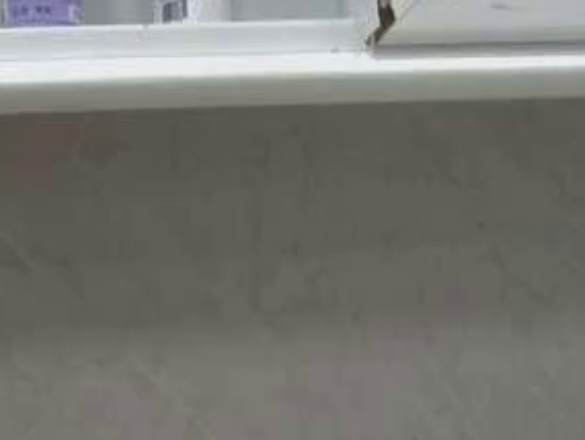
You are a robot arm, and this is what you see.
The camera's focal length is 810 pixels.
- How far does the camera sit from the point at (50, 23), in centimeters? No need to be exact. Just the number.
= 44
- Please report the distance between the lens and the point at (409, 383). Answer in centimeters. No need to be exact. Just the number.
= 53
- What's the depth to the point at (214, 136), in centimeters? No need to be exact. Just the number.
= 52
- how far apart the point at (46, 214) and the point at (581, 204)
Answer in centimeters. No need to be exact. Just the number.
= 35
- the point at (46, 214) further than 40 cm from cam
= yes
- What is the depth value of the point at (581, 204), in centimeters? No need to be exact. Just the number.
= 55
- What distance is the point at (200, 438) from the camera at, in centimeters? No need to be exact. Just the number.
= 51
